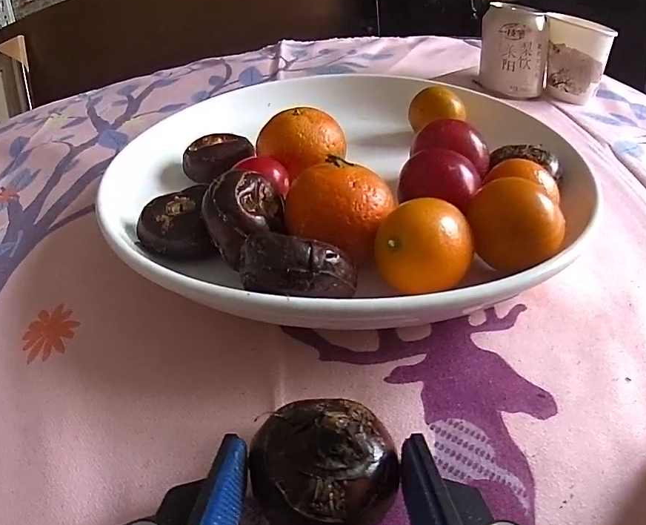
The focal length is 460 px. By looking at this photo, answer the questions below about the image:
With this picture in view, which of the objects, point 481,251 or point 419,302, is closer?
point 419,302

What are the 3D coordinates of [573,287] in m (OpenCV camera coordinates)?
(0.115, 0.008, 0.188)

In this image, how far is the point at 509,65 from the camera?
1.226 ft

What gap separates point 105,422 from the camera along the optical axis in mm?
144

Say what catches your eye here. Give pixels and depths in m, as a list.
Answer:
- white bowl [402, 310]: 0.130 m

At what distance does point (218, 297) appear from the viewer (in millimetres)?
138

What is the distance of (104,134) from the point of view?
0.369 metres

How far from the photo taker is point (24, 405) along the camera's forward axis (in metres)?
0.151

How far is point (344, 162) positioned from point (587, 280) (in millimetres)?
126

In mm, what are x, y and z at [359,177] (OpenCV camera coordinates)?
(14, -33, 174)

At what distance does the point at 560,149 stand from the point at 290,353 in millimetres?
191

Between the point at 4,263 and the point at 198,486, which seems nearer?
the point at 198,486

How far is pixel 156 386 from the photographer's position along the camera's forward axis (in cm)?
15.7

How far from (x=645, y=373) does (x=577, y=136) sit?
0.239 m

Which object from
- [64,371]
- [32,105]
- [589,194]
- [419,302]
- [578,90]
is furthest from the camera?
[32,105]

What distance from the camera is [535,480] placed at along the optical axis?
0.394 feet

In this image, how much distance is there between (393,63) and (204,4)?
0.736 meters

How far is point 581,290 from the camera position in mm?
186
